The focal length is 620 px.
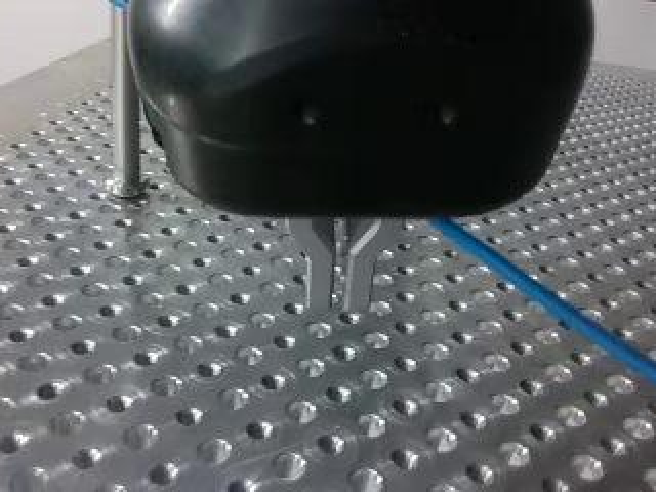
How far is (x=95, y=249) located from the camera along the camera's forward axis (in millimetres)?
239

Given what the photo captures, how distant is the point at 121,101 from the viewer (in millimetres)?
262

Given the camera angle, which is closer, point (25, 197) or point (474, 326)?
point (474, 326)

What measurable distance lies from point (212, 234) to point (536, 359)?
0.443 feet

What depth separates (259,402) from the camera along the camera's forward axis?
179 millimetres

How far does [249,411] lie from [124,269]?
8.5 cm

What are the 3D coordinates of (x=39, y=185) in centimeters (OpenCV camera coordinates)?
(-13.1, -2.8, 27.9)

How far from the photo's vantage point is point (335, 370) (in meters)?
0.196

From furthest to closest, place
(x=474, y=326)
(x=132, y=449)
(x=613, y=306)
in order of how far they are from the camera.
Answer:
(x=613, y=306), (x=474, y=326), (x=132, y=449)

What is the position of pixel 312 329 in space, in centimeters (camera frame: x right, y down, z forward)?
(-0.5, 2.9, 21.6)

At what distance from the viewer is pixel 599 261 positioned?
284 mm

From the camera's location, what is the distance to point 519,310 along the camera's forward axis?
241 millimetres

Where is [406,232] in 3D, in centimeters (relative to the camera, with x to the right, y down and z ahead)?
(3.6, -0.6, 28.5)

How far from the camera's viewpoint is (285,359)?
0.197m

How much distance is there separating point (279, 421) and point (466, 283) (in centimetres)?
11.1

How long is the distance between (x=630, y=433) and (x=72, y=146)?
28.1cm

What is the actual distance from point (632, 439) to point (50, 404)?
0.168 metres

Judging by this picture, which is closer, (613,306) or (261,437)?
(261,437)

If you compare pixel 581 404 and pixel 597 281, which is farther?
pixel 597 281

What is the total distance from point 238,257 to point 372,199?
0.166 meters

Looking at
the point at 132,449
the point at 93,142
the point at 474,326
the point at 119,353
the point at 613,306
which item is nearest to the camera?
the point at 132,449

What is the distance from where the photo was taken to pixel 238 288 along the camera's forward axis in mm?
229

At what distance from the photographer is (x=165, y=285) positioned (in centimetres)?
22.3
